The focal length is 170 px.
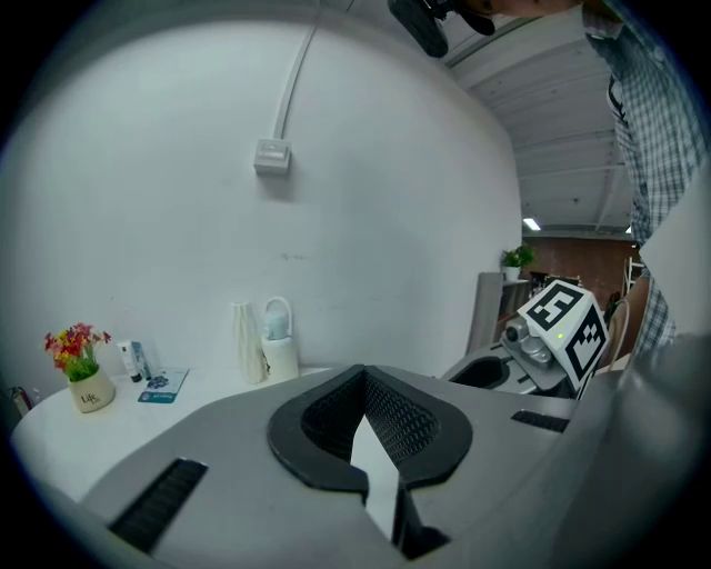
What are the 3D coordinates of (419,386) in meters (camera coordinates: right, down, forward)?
(0.030, 0.051, 0.073)

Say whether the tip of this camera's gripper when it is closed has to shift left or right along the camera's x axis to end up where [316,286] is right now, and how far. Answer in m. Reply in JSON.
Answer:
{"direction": "left", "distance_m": 0.132}

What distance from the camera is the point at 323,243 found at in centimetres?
47.2

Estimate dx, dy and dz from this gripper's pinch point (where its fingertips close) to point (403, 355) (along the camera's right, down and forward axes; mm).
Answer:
(185, 254, 563)

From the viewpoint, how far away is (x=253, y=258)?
0.399 m

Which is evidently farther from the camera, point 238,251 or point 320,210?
point 320,210

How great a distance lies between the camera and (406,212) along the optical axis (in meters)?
0.575

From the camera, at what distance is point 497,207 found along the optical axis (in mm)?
902

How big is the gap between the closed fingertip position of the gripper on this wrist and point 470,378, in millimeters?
156

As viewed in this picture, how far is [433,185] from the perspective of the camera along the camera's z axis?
620 mm

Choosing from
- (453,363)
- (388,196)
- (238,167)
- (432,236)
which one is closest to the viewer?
(238,167)

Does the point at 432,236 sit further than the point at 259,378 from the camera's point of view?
Yes

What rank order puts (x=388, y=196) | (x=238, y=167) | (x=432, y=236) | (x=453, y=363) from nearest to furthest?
(x=238, y=167), (x=388, y=196), (x=432, y=236), (x=453, y=363)

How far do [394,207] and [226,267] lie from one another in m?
0.555

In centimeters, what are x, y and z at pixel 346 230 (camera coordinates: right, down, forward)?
(-3.8, -16.0, 49.3)

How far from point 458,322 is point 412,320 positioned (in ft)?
1.187

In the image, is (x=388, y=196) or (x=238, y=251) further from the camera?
(x=388, y=196)

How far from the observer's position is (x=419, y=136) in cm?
55.9

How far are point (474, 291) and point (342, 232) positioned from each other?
0.837 metres

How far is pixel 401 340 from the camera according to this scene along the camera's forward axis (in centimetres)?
65.4

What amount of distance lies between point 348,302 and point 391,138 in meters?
0.628

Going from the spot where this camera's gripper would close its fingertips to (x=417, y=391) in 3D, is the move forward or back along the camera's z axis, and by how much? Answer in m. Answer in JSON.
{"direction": "back", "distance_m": 0.043}

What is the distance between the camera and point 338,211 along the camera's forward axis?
47.5 centimetres

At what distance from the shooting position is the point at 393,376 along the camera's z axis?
91mm

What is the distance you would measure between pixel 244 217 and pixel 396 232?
18.56 inches

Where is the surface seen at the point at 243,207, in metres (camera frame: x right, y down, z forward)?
(-0.300, -0.200, 0.367)

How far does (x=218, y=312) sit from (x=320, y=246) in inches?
13.50
